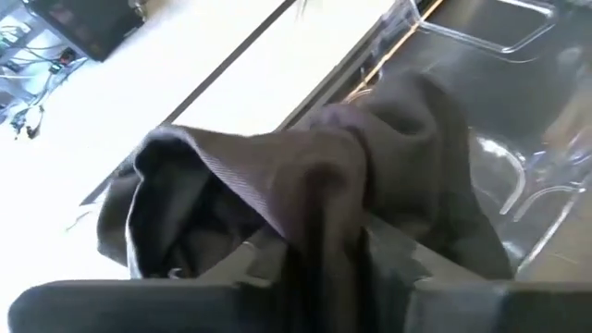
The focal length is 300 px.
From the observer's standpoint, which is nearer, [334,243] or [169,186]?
[334,243]

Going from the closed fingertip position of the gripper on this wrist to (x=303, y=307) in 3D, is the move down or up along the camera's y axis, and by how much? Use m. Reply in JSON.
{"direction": "down", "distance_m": 0.023}

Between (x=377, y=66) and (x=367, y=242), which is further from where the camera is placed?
(x=377, y=66)

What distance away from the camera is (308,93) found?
26.9cm

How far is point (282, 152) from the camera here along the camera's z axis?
9.2 centimetres

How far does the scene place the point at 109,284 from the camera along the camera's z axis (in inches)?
1.37

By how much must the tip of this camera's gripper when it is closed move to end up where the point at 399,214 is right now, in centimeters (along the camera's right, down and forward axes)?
(2.8, -0.2, 0.2)

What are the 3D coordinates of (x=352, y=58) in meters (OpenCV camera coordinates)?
(0.048, -0.097, 0.263)

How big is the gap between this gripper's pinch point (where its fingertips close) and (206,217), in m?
0.048

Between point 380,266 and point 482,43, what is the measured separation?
250 mm

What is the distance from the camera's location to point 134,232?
4.48 inches

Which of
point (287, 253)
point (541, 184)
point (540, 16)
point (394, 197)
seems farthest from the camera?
point (540, 16)

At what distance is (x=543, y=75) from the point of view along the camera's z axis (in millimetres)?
216

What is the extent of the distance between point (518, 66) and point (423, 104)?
164 mm

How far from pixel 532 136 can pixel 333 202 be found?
18.9 centimetres

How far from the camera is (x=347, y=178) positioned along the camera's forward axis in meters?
0.090

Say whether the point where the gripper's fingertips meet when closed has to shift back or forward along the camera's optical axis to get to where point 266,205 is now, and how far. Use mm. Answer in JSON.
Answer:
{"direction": "back", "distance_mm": 29}

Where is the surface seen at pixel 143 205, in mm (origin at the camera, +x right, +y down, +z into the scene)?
(-59, 14, 114)

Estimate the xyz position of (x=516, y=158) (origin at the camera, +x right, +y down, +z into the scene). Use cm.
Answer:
(14.6, -0.7, 19.9)

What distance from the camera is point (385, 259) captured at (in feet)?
0.233

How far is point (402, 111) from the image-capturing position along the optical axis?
0.120 m

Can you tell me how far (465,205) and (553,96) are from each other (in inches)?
5.95

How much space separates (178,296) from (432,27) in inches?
11.95

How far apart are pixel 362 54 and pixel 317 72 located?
4.3 centimetres

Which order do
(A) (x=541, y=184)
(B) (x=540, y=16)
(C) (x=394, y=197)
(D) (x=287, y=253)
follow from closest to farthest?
(D) (x=287, y=253) → (C) (x=394, y=197) → (A) (x=541, y=184) → (B) (x=540, y=16)

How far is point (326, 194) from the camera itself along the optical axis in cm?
8.9
